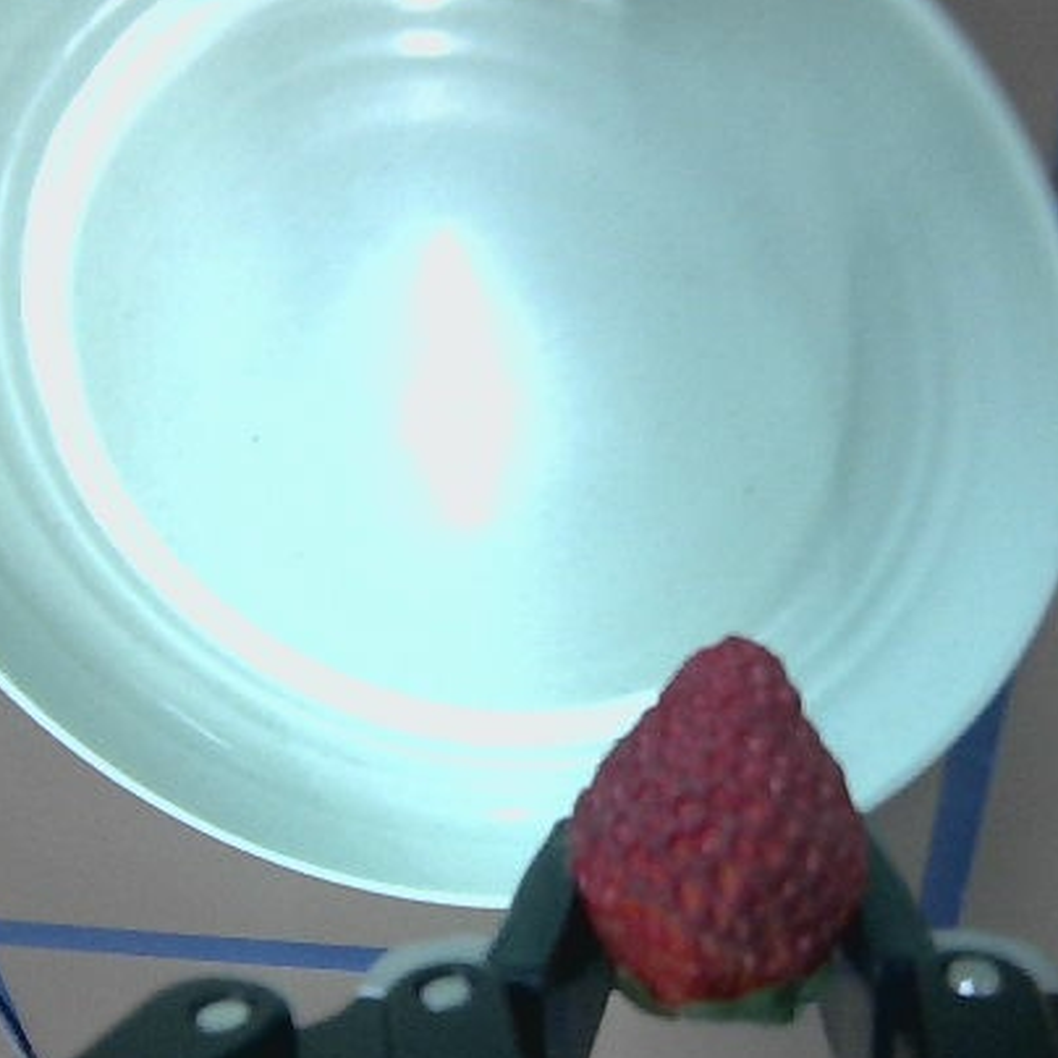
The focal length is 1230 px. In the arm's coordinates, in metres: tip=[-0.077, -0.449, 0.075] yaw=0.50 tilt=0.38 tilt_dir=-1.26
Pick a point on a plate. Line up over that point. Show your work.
Plate: at (349, 360)
Spot straight below the gripper: (719, 557)
Error right in the picture ≈ -0.065 m
Error up in the picture ≈ 0.038 m
Picture right, in the arm's axes = (cos(yaw), sin(yaw)) = (cos(0.50), sin(0.50)) = (0.878, 0.479)
Picture up, in the arm's axes = (-sin(yaw), cos(yaw)) = (-0.479, 0.878)
Move = error right * picture right + error up * picture up = -0.065 * (0.878, 0.479) + 0.038 * (-0.479, 0.878) = (-0.075, 0.002) m
Goal = tip + move = (-0.077, -0.449) + (-0.075, 0.002) = (-0.152, -0.447) m
Length of the move = sqrt((-0.075)^2 + 0.002^2) = 0.075 m
Lined up already (within 0.02 m)? 0.075 >= 0.02, so no
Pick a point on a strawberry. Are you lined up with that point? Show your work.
Strawberry: at (716, 831)
Spot straight below the gripper: (719, 557)
Error right in the picture ≈ 0.000 m
Error up in the picture ≈ 0.024 m (as if seen from straight overhead; perspective puts the point's pixel below the landing spot)
Picture right, in the arm's axes = (cos(yaw), sin(yaw)) = (cos(0.50), sin(0.50)) = (0.878, 0.479)
Picture up, in the arm's axes = (-sin(yaw), cos(yaw)) = (-0.479, 0.878)
Move = error right * picture right + error up * picture up = 0.000 * (0.878, 0.479) + 0.024 * (-0.479, 0.878) = (-0.011, 0.021) m
Goal = tip + move = (-0.077, -0.449) + (-0.011, 0.021) = (-0.088, -0.428) m
Length of the move = sqrt((-0.011)^2 + 0.021^2) = 0.024 m
Lined up (within 0.02 m)? 0.024 >= 0.02, so no
